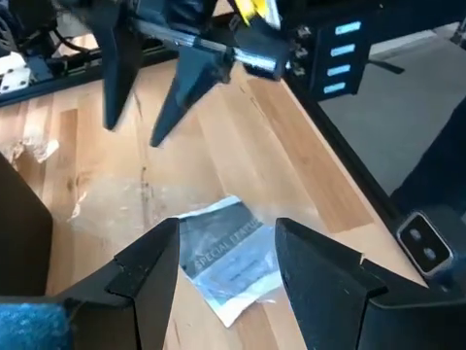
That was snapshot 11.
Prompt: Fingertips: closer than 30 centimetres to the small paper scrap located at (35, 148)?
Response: Nope.

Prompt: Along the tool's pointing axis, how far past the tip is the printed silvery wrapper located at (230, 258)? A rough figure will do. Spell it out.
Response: Seventeen centimetres.

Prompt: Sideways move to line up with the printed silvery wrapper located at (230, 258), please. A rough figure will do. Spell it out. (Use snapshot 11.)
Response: Two centimetres right.

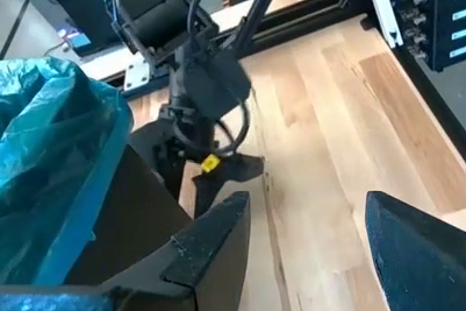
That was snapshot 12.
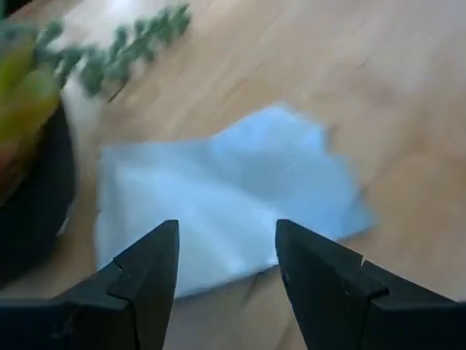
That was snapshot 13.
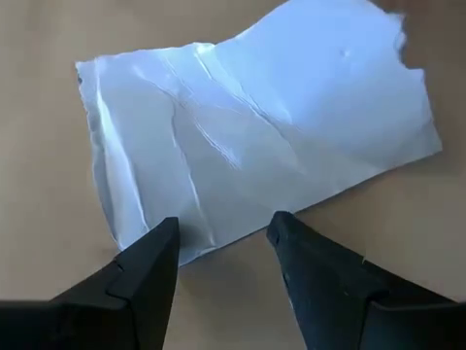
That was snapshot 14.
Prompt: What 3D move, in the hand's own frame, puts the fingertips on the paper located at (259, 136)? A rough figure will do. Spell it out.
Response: One centimetre right, three centimetres up, one centimetre forward.

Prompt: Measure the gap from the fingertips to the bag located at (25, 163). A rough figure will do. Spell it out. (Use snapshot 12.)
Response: Sixteen centimetres.

